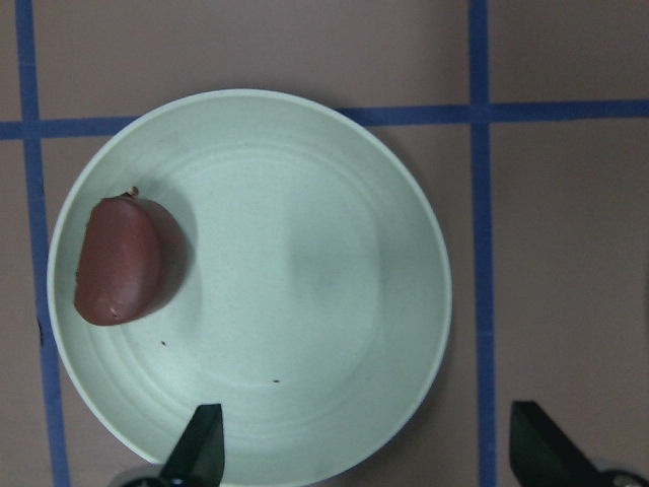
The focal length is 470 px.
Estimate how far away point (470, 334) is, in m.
0.253
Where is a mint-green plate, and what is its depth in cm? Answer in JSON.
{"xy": [407, 204], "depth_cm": 23.2}
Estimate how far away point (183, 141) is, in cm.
23.8
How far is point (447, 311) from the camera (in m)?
0.226
